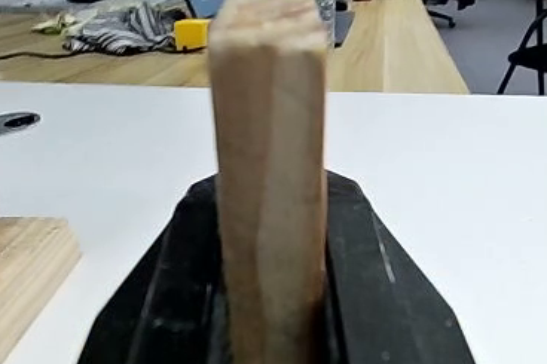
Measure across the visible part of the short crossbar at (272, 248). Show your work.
Physical size ~ 1.3 cm
Endpoints: (222, 248), (324, 248)
Apparent size = 324 - 222 = 102 px
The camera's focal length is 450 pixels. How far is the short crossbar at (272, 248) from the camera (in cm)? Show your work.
Distance from the camera = focal length * physical size / apparent size = 450 * 1.3 / 102 = 5.7 cm
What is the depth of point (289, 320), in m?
0.06
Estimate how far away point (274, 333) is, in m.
0.06
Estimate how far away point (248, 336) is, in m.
0.06
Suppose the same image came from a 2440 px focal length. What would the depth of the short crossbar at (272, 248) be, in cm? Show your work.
Distance from the camera = focal length * physical size / apparent size = 2440 * 1.3 / 102 = 31.1 cm
